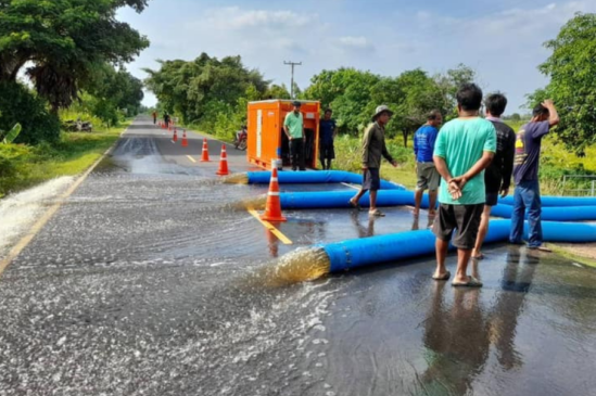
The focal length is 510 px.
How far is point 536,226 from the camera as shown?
6672mm

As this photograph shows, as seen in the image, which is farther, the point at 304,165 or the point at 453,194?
the point at 304,165

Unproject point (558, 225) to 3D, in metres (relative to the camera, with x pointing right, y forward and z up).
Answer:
(3.70, 7.43, -0.39)

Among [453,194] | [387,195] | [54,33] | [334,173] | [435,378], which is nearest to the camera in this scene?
[435,378]

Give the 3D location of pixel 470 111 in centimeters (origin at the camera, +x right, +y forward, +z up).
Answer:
(157, 477, 79)

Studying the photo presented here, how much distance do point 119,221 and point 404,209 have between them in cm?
504

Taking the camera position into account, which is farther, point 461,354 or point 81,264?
point 81,264

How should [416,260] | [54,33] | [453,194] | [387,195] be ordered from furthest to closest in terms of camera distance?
[54,33] → [387,195] → [416,260] → [453,194]

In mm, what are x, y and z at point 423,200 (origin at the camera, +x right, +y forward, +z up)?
(2293, 9460, -46)

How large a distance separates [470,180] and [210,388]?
3.05m

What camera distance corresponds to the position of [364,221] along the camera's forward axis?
8.34 meters

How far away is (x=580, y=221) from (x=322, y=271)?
19.9ft

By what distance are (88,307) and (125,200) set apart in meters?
5.79

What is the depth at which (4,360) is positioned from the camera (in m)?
3.27

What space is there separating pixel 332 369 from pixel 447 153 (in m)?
2.47

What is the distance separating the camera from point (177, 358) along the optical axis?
3.36m

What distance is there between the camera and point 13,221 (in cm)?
757

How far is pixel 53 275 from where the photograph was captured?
16.7 feet

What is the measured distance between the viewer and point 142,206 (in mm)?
9074

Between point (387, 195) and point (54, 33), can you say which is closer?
point (387, 195)

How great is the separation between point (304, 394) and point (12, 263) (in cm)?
402

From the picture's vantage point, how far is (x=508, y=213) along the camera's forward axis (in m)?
8.59

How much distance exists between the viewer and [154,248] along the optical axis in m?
6.20
